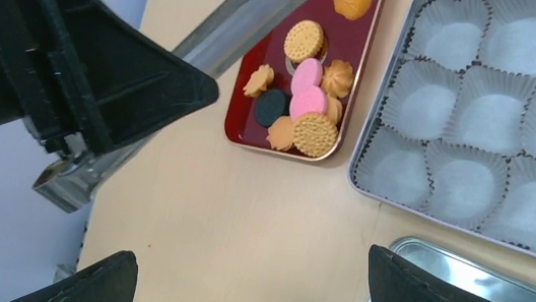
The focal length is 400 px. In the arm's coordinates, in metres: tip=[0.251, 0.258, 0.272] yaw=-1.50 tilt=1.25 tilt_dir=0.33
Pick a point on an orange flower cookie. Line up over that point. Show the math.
Orange flower cookie: at (261, 77)
Spot straight below the gripper: (442, 292)
Error right in the image ≈ -0.158 m
Error up in the image ≈ 0.251 m
Image right, in the arm's axes = (cos(yaw), sin(yaw)) = (cos(-1.50), sin(-1.50)) = (0.071, -0.997)
Image up, in the arm's axes = (-sin(yaw), cos(yaw)) = (0.997, 0.071)
Move = error right * image right + error up * image up = -0.158 * (0.071, -0.997) + 0.251 * (0.997, 0.071) = (0.239, 0.175) m
Target = tip + move = (0.251, 0.258) + (0.239, 0.175) = (0.490, 0.433) m
Length of the move = sqrt(0.239^2 + 0.175^2) = 0.296 m
Lined up before moving (within 0.02 m)? 0.296 >= 0.02, so no
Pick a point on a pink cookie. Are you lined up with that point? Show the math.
Pink cookie: at (311, 100)
Spot straight below the gripper: (442, 292)
Error right in the image ≈ -0.091 m
Error up in the image ≈ 0.196 m
Image right, in the arm's axes = (cos(yaw), sin(yaw)) = (cos(-1.50), sin(-1.50)) = (0.071, -0.997)
Image up, in the arm's axes = (-sin(yaw), cos(yaw)) = (0.997, 0.071)
Move = error right * image right + error up * image up = -0.091 * (0.071, -0.997) + 0.196 * (0.997, 0.071) = (0.189, 0.105) m
Target = tip + move = (0.251, 0.258) + (0.189, 0.105) = (0.440, 0.363) m
Length of the move = sqrt(0.189^2 + 0.105^2) = 0.216 m
Lined up (within 0.02 m)? 0.216 >= 0.02, so no
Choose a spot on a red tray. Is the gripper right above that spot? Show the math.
Red tray: at (347, 37)
Spot straight below the gripper: (442, 292)
Error right in the image ≈ -0.055 m
Error up in the image ≈ 0.269 m
Image right, in the arm's axes = (cos(yaw), sin(yaw)) = (cos(-1.50), sin(-1.50)) = (0.071, -0.997)
Image up, in the arm's axes = (-sin(yaw), cos(yaw)) = (0.997, 0.071)
Move = error right * image right + error up * image up = -0.055 * (0.071, -0.997) + 0.269 * (0.997, 0.071) = (0.264, 0.074) m
Target = tip + move = (0.251, 0.258) + (0.264, 0.074) = (0.515, 0.332) m
Length of the move = sqrt(0.264^2 + 0.074^2) = 0.274 m
Lined up (within 0.02 m)? 0.274 >= 0.02, so no
